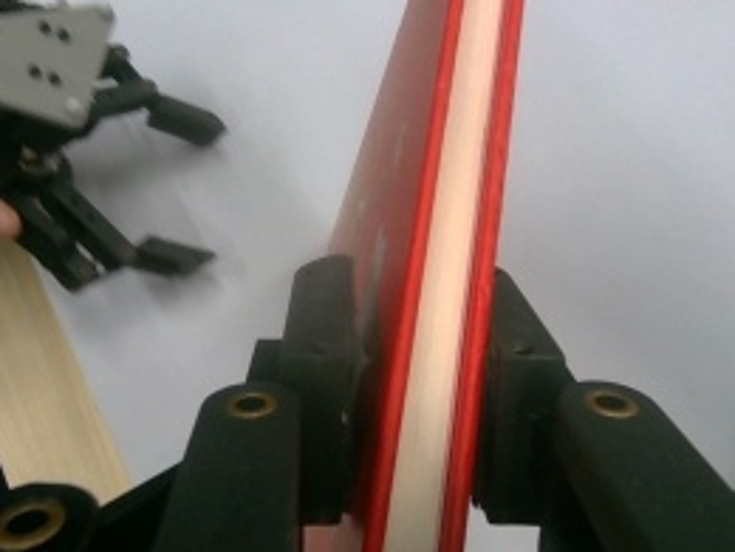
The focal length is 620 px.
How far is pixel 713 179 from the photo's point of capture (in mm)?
342

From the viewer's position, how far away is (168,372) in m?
0.319

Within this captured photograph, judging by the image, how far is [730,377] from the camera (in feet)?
1.006

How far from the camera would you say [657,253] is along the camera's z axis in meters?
0.329

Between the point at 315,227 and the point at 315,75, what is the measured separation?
0.103 m

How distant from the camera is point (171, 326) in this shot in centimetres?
32.8

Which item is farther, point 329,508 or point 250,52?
point 250,52

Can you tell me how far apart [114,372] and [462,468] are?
290 mm

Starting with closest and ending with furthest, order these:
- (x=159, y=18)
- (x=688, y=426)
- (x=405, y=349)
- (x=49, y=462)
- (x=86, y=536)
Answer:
1. (x=86, y=536)
2. (x=405, y=349)
3. (x=688, y=426)
4. (x=49, y=462)
5. (x=159, y=18)

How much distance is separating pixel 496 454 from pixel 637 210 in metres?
0.296

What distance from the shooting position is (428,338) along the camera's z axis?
0.246 feet

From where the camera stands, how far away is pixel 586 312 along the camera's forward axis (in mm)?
320

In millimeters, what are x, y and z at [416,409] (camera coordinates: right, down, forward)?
(6, 15, 72)

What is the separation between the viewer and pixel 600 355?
31.3cm

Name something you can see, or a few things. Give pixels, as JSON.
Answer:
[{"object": "red book", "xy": [433, 208]}]

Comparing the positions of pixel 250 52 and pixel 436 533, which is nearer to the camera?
pixel 436 533

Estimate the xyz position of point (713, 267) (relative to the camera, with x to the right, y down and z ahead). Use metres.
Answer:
(0.179, -0.005, 0.325)

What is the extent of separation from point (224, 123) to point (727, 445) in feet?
1.044
